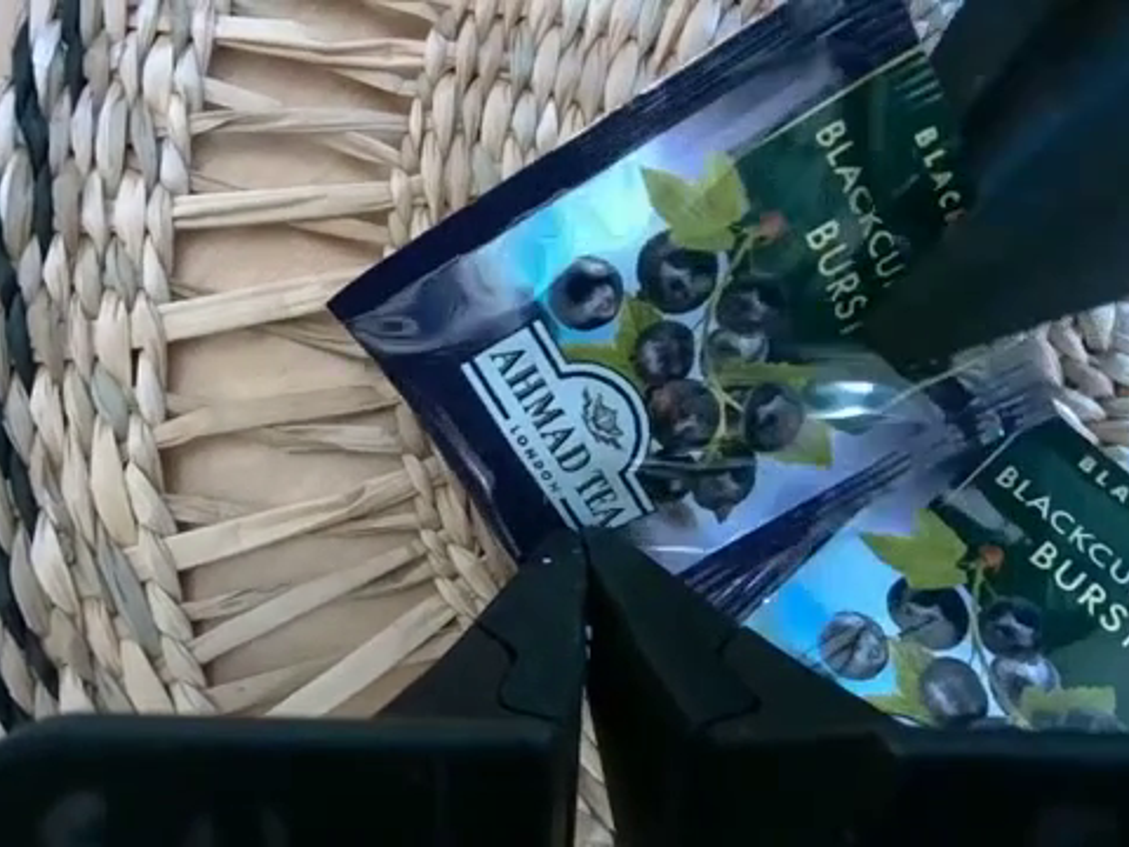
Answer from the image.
<question>What is the true length of the logo at (563,403), not its size in pixels? Round it.</question>
<answer>3 cm</answer>
